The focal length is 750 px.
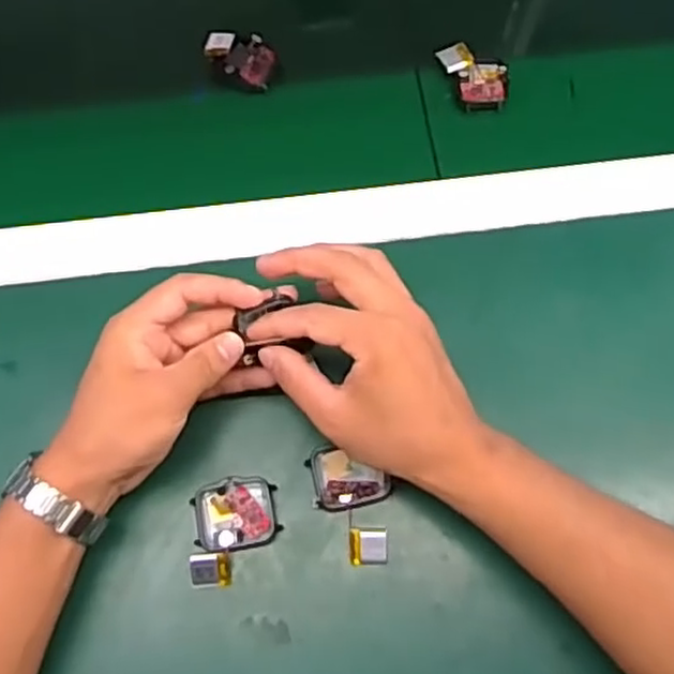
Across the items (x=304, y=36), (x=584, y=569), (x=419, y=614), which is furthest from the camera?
(x=304, y=36)

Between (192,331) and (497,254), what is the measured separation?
0.205 m

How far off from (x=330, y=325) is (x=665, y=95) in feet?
1.085

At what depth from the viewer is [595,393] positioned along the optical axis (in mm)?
464

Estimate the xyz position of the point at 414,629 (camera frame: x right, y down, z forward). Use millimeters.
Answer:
(42, 159, 419)

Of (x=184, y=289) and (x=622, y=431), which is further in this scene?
(x=622, y=431)

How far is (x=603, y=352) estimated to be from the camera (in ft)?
1.547

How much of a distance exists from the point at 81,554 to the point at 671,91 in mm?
494

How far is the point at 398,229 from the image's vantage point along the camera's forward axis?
49.1 centimetres

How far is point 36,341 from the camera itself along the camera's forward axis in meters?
0.465

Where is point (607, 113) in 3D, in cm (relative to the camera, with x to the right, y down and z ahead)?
(19.3, -16.1, 53.8)

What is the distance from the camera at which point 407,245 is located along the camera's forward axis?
1.608 ft

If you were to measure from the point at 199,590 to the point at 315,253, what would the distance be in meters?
0.196

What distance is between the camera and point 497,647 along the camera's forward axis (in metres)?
0.415

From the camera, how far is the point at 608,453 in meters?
0.451

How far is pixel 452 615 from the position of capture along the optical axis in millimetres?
421

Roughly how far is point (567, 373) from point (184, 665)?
10.93 inches

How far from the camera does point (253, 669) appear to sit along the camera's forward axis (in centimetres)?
41.0

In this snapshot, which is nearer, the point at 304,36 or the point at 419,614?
the point at 419,614

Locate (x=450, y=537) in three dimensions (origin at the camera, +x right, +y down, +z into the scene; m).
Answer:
(0.064, 0.113, 0.434)

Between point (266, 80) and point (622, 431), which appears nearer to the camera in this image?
point (622, 431)

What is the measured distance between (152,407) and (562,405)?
0.245 meters

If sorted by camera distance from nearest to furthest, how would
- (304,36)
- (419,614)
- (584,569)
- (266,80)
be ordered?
(584,569) < (419,614) < (266,80) < (304,36)
